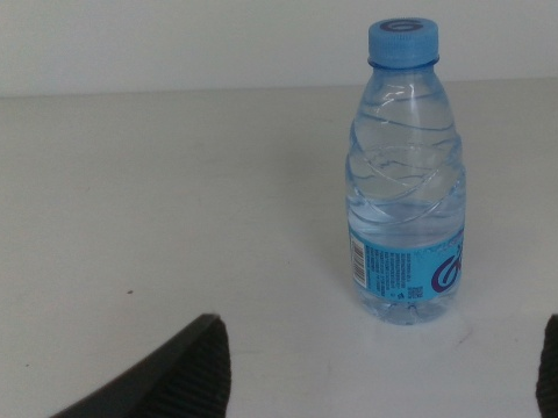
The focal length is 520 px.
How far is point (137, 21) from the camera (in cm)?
57.4
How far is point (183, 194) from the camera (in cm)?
43.3
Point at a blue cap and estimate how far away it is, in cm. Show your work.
Pixel: (402, 38)
Edge pixels: (369, 42), (437, 42)
Apparent span = 437 - 369 = 68 px
Real span ≈ 3.0 cm
Depth = focal length · real span / apparent span = 520 · 3.0 / 68 = 22.9 cm
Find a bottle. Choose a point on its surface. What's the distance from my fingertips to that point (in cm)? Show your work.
Where the fingertips would meet: pixel (387, 347), depth ≈ 11.9 cm
Bottle: pixel (406, 178), depth ≈ 25.2 cm
Ahead = object depth - fingertip depth = 25.2 - 11.9 = 13.3 cm
Right of the fingertips ≈ 1.6 cm
Down from the fingertips ≈ -4.6 cm
Distance = √(ahead² + right² + down²) = √(13.3² + 1.6² + (-4.6)²) = 14.2 cm
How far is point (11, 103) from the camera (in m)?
0.602
